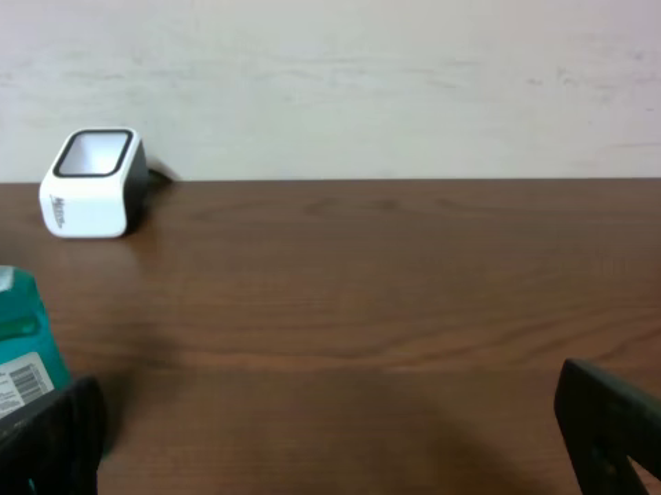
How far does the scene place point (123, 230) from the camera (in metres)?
0.464

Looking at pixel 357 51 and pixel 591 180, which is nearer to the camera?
pixel 357 51

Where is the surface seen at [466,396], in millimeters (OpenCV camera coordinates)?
(89, 98, 296)

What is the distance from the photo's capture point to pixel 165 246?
1.495ft

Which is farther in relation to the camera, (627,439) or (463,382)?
(463,382)

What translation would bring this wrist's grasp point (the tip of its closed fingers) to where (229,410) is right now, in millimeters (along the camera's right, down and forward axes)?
(-63, 70, 191)

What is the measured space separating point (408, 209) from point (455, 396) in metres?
0.271

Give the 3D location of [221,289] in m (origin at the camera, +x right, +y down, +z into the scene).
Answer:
(-0.097, 0.037, 0.394)

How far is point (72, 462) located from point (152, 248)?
395mm

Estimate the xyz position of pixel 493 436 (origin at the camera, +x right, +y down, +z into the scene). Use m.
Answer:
(0.098, 0.114, 0.271)

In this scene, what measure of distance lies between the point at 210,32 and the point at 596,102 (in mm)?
474

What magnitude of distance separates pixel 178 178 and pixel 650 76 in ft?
1.978

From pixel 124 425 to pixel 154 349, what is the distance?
6.6cm

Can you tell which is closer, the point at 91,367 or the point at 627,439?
the point at 627,439

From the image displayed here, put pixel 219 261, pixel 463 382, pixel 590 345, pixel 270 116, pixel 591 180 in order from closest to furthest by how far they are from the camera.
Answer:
pixel 463 382 < pixel 590 345 < pixel 219 261 < pixel 270 116 < pixel 591 180

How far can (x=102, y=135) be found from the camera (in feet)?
1.636

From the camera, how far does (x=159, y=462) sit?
254mm

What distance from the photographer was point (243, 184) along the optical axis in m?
0.584

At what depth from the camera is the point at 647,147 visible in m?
0.585

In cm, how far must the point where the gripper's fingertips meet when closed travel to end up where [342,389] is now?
21.5

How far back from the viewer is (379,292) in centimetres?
39.2

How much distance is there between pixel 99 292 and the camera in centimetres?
38.9

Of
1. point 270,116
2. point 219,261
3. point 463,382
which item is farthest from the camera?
point 270,116

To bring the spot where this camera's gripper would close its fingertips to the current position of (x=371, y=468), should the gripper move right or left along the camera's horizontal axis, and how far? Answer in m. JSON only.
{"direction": "right", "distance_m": 0.025}

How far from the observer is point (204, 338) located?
341 millimetres

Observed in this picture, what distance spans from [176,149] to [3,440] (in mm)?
556

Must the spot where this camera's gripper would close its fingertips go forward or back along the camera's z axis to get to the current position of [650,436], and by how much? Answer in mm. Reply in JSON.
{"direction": "back", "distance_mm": 25}
